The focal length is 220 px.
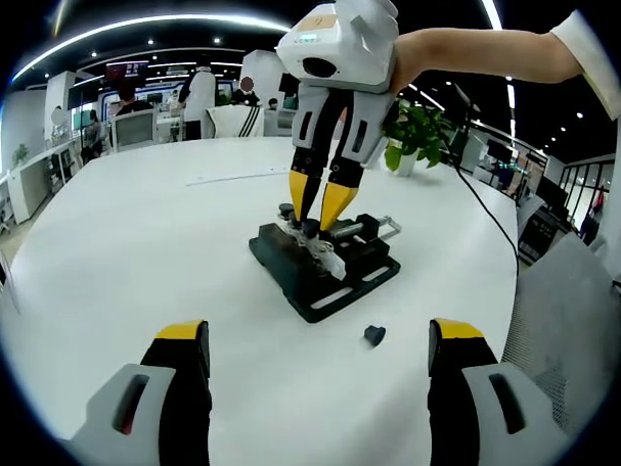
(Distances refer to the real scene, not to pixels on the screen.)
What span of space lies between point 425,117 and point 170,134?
259.4cm

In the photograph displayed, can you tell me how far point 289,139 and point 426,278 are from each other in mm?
1010

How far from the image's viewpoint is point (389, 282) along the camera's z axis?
0.808ft

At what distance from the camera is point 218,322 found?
0.169 metres

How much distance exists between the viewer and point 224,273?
0.223 m

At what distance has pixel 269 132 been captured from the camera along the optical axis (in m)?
1.101

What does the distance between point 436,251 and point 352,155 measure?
0.258 metres

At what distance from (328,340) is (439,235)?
0.328 metres

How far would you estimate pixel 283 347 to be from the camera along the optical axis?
0.525 feet

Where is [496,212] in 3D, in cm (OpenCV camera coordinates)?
(74.8, -8.3, 63.1)

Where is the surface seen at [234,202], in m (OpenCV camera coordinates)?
(-0.136, -0.054, 0.372)

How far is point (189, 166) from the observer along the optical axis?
0.528m

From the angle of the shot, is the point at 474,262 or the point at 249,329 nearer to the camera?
the point at 249,329

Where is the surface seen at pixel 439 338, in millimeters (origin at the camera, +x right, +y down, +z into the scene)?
(60, 50, 80)

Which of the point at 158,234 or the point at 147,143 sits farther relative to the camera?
the point at 147,143

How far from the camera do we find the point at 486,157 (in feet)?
12.068

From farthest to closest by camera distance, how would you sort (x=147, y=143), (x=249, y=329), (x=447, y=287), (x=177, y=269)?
(x=147, y=143) → (x=447, y=287) → (x=177, y=269) → (x=249, y=329)

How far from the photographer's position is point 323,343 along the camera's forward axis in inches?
6.64

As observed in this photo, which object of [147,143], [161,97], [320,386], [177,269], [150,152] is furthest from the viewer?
[161,97]

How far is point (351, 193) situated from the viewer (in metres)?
0.176

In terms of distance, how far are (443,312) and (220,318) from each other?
0.791ft

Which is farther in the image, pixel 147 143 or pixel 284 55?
pixel 147 143

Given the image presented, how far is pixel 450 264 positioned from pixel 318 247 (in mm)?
243
